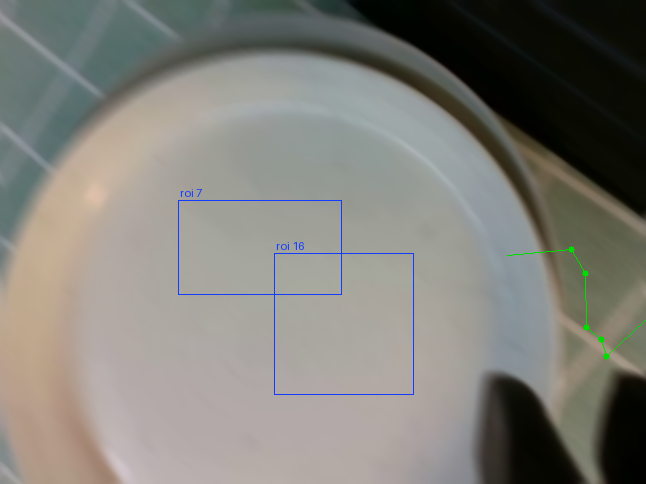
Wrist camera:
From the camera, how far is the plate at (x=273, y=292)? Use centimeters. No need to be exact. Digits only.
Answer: 23
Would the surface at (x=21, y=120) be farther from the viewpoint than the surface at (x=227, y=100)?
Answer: Yep
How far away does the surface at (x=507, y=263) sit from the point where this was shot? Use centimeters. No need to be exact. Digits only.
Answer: 21
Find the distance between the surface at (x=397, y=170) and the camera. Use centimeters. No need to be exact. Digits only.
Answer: 22
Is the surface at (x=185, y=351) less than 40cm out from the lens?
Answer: Yep
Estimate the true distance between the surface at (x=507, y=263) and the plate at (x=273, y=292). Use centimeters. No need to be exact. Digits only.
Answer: 9
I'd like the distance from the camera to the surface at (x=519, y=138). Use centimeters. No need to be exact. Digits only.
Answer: 24
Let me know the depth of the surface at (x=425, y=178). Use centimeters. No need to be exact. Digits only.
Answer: 22
